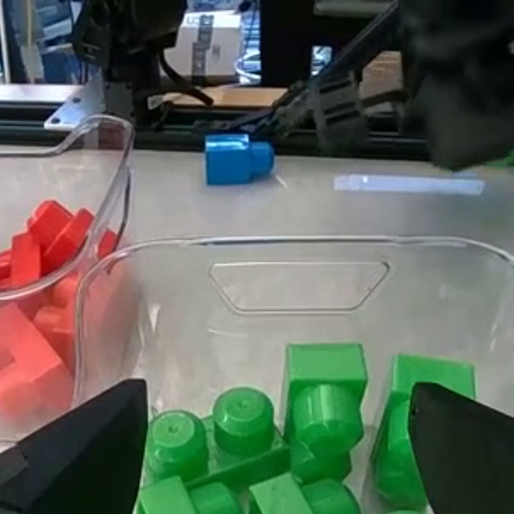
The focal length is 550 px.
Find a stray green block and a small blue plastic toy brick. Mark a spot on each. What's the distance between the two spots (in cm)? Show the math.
Stray green block: pixel (327, 366), depth ≈ 21.5 cm
Small blue plastic toy brick: pixel (239, 160), depth ≈ 46.8 cm
Offset in the image plane ≈ 15.1 cm
Depth offset = 46.8 - 21.5 = 25.3 cm
Straight-line distance = sqrt(offset in the image plane^2 + depth offset^2) = sqrt(15.1^2 + 25.3^2) = 29.5 cm
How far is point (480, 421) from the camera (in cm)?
8.2
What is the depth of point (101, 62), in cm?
49.2
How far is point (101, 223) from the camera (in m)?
0.236
